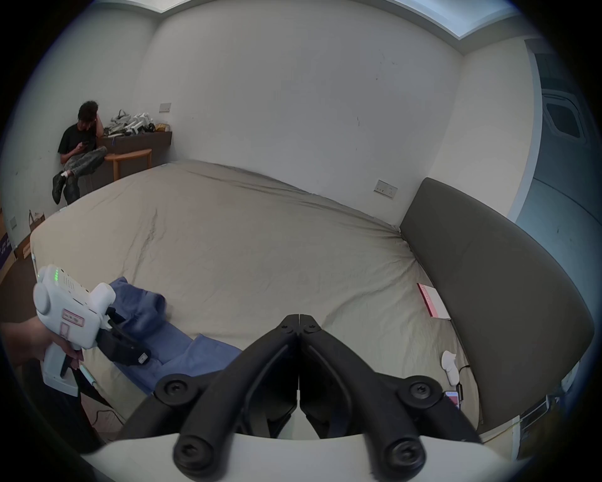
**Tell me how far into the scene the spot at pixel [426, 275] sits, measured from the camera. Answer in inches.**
about 33.3 in

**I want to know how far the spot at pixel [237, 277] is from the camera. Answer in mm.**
about 480 mm

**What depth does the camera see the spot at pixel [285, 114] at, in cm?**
about 108.8 cm

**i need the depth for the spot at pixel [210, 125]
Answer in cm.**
about 116.8 cm

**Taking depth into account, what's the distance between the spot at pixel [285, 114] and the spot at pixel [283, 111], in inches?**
about 1.1 in

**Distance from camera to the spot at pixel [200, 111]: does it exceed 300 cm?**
no

